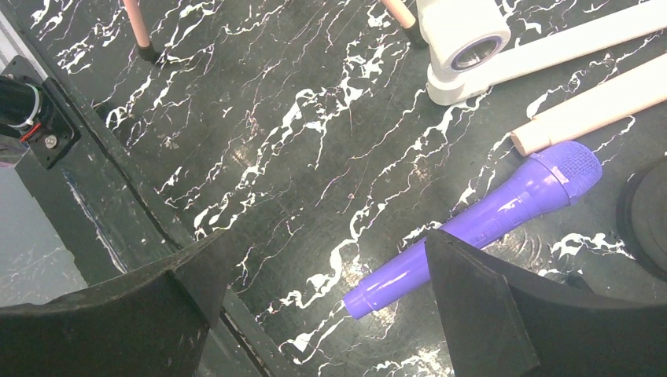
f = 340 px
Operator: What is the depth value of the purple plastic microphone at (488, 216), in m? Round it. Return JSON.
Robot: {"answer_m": 0.27}
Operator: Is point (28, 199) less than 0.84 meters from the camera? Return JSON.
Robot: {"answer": true}
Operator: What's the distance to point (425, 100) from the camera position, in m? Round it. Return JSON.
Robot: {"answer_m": 0.34}
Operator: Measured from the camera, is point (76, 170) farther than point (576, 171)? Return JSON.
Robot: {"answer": true}
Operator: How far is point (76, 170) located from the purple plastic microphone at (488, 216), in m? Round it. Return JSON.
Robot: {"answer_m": 0.51}
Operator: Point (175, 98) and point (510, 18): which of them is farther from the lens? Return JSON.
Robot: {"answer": "point (175, 98)"}
